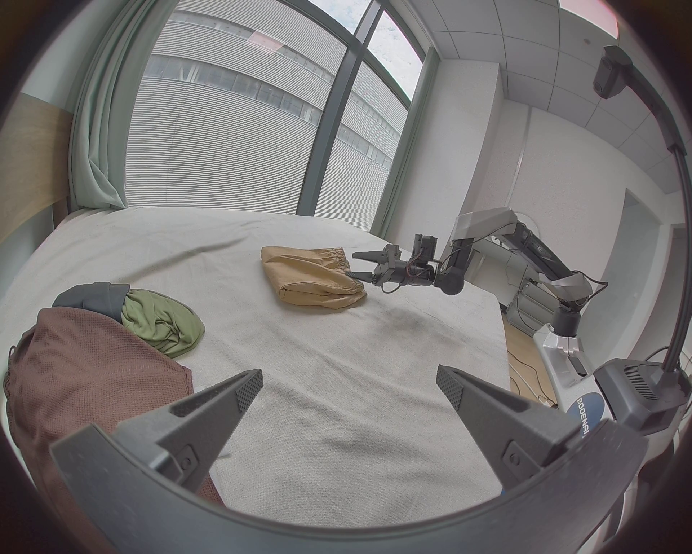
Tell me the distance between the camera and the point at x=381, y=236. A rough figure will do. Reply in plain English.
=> The camera is separated from the point at x=381, y=236 by 218cm.
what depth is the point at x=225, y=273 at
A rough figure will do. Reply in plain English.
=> From the viewpoint of this photo, the point at x=225, y=273 is 39cm away.
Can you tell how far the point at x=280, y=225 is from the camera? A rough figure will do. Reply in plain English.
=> The depth at the point at x=280, y=225 is 94cm.
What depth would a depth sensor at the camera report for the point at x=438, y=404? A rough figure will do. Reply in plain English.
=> The distance between the lens and the point at x=438, y=404 is 25cm.
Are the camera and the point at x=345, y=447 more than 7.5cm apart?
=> Yes.
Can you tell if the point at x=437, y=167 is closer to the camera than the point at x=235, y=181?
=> No.
